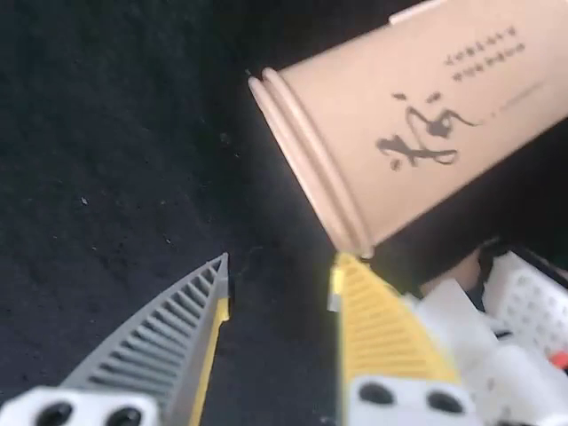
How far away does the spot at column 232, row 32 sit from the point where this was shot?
It's about 17.6 cm away.
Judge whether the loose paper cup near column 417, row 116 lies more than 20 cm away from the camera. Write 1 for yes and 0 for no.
0
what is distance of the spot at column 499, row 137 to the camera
The depth is 14.3 cm.
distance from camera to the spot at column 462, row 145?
Depth: 13.9 cm.
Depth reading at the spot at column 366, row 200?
Around 13.3 cm.
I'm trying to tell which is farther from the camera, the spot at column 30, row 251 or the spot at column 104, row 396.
The spot at column 30, row 251 is more distant.
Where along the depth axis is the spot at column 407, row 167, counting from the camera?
Maybe 13.4 cm.
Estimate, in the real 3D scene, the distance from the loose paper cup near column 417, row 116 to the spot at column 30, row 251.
Somewhere around 21.3 cm.
